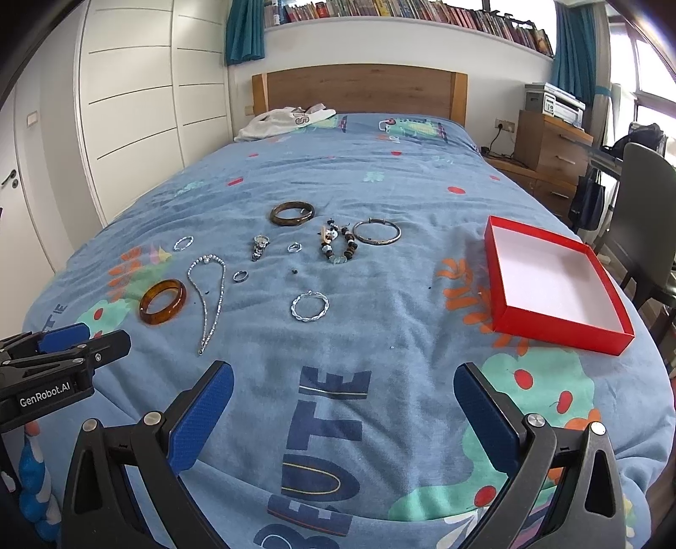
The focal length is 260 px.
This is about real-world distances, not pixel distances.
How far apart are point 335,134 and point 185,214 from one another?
1004 millimetres

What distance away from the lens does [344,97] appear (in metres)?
1.49

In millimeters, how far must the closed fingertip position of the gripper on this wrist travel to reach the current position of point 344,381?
89

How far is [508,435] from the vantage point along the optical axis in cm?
5.5

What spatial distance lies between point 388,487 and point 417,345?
0.420 feet

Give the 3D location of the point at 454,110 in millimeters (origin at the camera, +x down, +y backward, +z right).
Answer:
(-1244, -1394, 776)

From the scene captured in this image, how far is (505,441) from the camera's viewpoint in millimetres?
55

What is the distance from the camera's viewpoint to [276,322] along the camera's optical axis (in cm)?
25.5

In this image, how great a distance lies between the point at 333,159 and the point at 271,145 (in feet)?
1.64

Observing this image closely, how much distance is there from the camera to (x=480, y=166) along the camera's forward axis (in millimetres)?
812

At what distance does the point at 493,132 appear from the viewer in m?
1.47

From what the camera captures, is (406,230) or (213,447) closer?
(213,447)

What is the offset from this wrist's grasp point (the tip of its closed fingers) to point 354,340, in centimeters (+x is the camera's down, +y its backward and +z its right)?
(1.2, -10.5, 0.8)

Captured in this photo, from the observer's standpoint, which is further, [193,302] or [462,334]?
[193,302]

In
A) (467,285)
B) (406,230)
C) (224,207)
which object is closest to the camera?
(467,285)

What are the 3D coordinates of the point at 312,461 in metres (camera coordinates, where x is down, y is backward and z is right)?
(0.129, -0.162, -0.024)

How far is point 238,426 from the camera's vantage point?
178 millimetres

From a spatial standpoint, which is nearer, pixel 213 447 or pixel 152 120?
pixel 213 447

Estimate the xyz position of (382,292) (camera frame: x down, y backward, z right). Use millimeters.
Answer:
(5, -274, 41)

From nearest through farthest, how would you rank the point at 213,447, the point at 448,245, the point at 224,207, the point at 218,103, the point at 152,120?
the point at 213,447 → the point at 448,245 → the point at 224,207 → the point at 152,120 → the point at 218,103

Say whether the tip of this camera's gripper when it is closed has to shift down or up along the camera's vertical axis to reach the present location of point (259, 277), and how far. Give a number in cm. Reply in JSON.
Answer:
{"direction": "up", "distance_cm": 4.9}

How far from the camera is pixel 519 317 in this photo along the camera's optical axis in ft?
0.69

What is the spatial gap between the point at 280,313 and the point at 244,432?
0.13 m

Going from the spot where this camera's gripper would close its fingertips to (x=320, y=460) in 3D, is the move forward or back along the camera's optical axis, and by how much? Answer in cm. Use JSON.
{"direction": "forward", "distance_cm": 3.3}

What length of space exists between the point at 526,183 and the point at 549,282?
61.24 inches

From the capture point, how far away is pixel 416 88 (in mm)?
1357

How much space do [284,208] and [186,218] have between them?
0.675 feet
